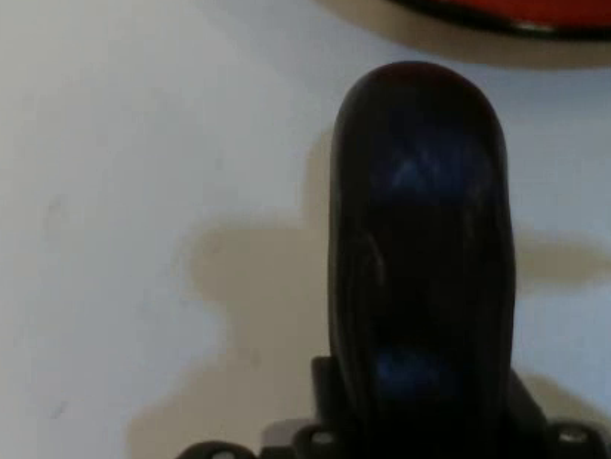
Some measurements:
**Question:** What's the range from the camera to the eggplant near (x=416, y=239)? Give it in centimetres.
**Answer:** ~16.1 cm

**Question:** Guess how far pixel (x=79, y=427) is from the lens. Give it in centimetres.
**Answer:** ~27.9 cm

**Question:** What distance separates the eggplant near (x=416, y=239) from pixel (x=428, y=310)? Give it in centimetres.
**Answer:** ~1.3 cm

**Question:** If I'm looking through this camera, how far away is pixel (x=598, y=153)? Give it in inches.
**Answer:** ~10.1 in

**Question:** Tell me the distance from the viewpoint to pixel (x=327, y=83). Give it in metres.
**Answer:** ~0.273 m

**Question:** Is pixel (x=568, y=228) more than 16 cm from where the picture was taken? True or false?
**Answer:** true

